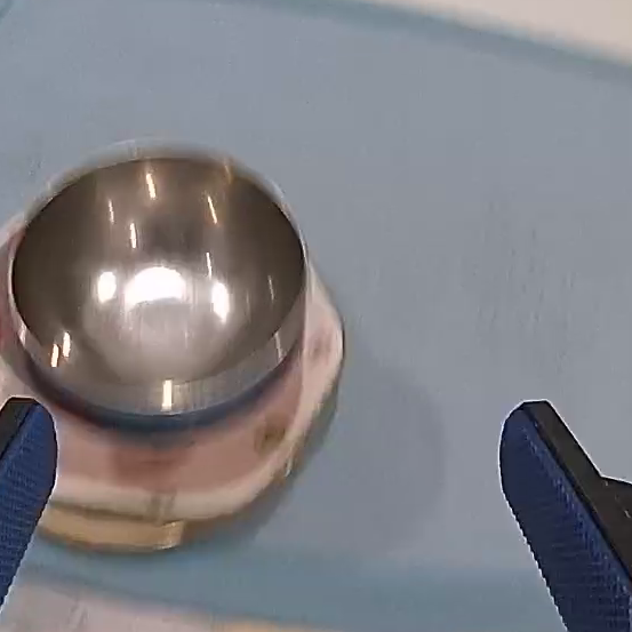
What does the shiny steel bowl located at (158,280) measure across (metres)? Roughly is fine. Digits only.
0.11
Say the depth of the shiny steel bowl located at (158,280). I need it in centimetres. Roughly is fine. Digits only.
29
